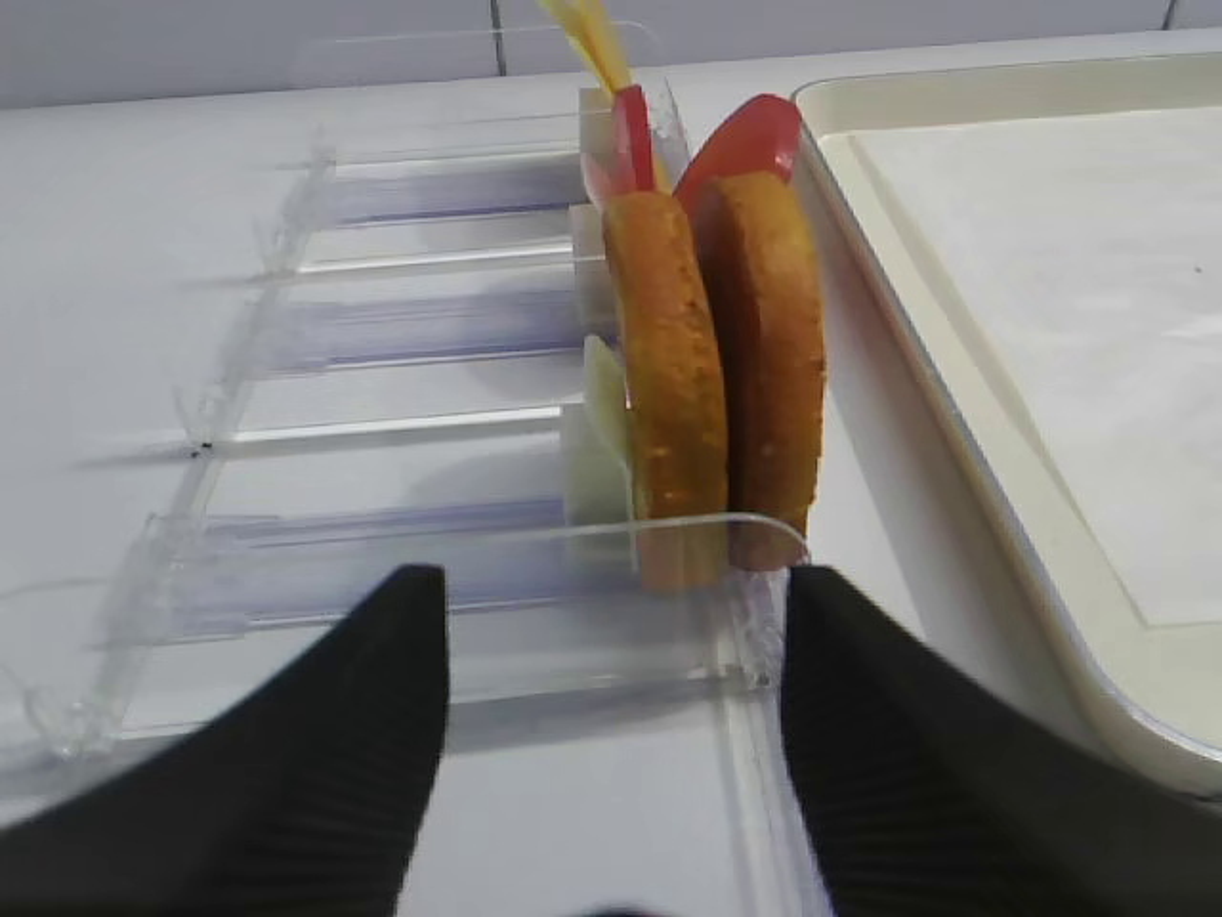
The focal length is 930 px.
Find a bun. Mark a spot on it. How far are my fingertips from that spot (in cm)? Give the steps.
Where the fingertips would meet: pixel (621, 630), depth ≈ 12.1 cm
Bun: pixel (753, 230), depth ≈ 20.5 cm
Ahead = object depth − fingertip depth = 20.5 − 12.1 = 8.4 cm
Right of the fingertips ≈ 3.0 cm
Down from the fingertips ≈ -6.8 cm
Total distance = √(ahead² + right² + down²) = √(8.4² + 3.0² + (-6.8)²) = 11.2 cm
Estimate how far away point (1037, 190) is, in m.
0.418
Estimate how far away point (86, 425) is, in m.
0.329
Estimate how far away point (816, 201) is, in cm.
42.0
